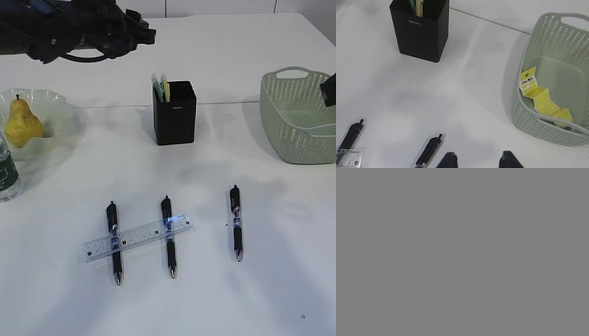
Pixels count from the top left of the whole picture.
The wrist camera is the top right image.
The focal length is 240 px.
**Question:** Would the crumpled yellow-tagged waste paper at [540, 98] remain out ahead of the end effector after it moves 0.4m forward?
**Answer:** No

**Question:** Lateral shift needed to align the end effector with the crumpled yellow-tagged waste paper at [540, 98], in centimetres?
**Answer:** right: 11.5

